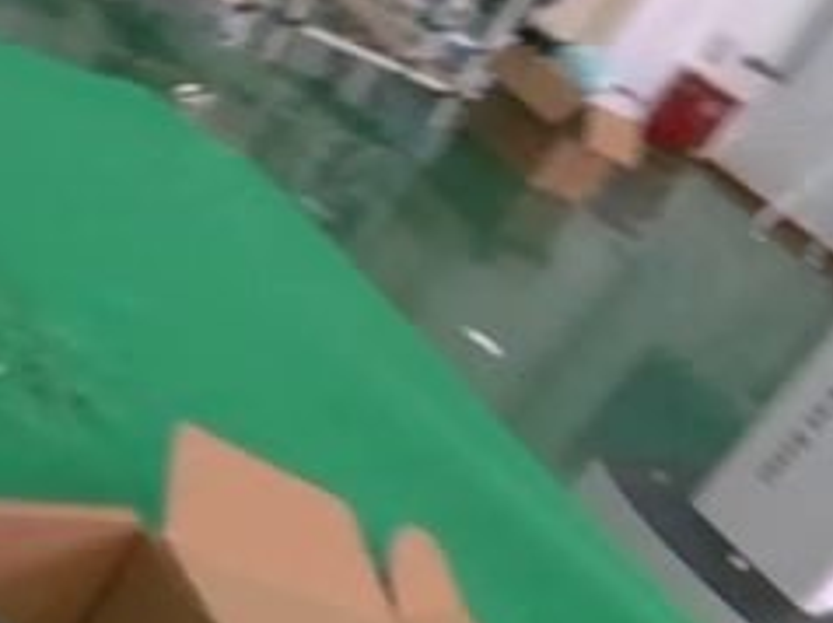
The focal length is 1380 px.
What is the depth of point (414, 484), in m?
0.672
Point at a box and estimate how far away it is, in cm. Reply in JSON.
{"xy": [568, 141], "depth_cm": 549.9}
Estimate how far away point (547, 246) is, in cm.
478.1
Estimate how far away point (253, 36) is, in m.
5.052
